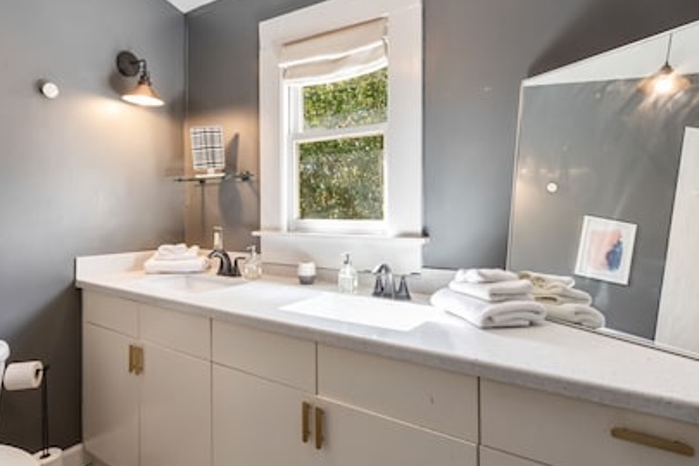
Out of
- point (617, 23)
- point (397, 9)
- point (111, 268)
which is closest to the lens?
point (617, 23)

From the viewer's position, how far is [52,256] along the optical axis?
6.12 feet

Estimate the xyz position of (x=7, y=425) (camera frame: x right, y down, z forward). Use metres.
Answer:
(-1.53, 0.85, 1.75)

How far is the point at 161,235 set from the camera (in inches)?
94.0

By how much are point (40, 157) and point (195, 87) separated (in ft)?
3.23

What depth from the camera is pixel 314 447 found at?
4.17 ft

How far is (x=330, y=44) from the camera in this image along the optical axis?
1.93 meters

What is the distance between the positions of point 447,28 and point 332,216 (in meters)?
0.99

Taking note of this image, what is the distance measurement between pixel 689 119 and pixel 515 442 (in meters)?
0.97

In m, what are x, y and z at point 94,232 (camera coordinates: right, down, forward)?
(-1.34, -0.01, 2.03)

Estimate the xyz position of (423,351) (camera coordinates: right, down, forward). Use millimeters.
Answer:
(178, 293, 1086)

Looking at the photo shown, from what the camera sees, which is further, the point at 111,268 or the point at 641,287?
the point at 111,268

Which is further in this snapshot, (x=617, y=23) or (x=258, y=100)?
(x=258, y=100)

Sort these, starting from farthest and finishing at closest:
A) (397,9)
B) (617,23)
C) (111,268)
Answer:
(111,268) > (397,9) > (617,23)

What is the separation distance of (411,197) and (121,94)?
1.67m

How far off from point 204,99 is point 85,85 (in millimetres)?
656

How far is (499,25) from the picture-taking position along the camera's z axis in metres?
1.59

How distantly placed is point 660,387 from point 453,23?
4.65 ft

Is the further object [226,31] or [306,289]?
[226,31]

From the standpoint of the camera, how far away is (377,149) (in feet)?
6.37

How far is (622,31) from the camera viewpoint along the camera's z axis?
1409 mm

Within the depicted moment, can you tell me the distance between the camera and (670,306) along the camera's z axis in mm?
1180

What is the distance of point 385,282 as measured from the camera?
174cm
